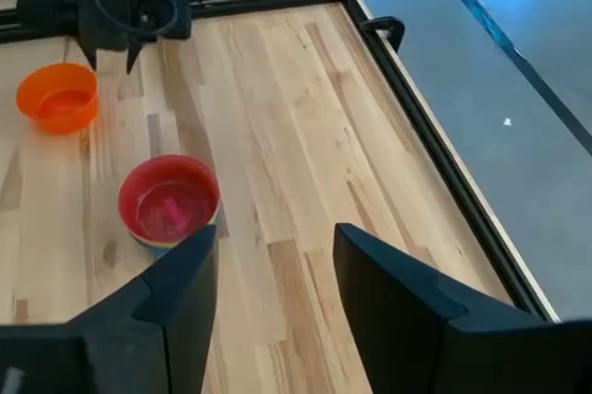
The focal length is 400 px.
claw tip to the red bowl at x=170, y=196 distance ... 42 centimetres.
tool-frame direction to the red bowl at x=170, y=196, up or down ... Down.
